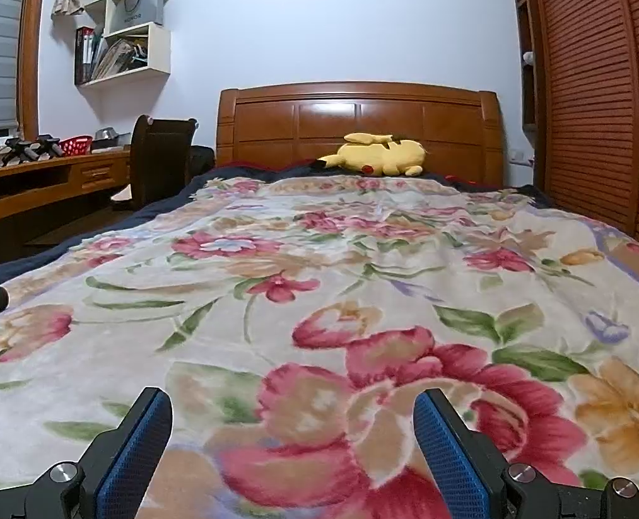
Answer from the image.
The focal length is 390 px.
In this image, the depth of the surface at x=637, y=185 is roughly 0.7 m.
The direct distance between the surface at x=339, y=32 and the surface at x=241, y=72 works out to 0.6 m.
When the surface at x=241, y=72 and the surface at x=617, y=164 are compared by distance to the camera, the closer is the surface at x=617, y=164.
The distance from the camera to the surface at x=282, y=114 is 1.9 m.
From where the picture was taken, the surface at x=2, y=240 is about 1.2 m away.
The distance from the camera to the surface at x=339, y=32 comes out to 1.8 m.
